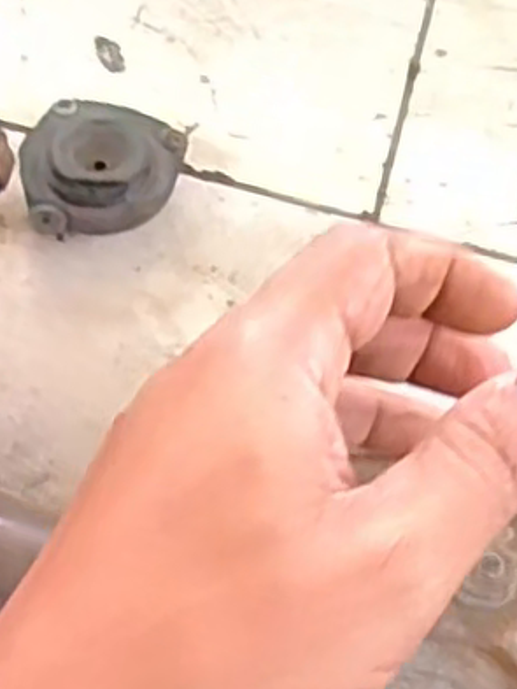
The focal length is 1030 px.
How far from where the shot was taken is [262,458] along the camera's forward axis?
17.6 centimetres

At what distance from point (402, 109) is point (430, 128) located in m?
0.032

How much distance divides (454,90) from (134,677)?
905mm

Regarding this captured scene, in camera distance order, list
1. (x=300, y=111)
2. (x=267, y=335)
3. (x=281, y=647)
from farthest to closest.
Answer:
1. (x=300, y=111)
2. (x=267, y=335)
3. (x=281, y=647)

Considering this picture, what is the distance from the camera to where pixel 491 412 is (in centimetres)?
20.3

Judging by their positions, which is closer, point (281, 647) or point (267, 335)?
point (281, 647)

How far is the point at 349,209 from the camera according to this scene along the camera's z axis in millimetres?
936

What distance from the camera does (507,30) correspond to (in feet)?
3.413

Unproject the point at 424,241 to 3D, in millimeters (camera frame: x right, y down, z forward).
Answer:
(35, -21, 223)

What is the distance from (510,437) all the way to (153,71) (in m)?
0.841

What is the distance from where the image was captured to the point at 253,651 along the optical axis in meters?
0.170

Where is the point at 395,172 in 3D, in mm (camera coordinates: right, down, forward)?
(121, -151, 955)

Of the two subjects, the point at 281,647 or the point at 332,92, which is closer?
the point at 281,647

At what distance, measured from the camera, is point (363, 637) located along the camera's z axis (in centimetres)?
17.7

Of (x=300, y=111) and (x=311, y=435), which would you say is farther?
(x=300, y=111)

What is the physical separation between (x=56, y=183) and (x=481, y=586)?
0.583 meters

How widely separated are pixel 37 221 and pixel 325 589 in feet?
2.390

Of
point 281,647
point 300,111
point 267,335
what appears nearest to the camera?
point 281,647

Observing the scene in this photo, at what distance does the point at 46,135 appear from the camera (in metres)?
0.886

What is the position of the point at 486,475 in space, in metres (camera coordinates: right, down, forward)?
(0.043, 0.025, 0.194)

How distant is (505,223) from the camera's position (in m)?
0.945

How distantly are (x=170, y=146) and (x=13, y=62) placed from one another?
185 mm

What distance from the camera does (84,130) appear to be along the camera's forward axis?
891mm
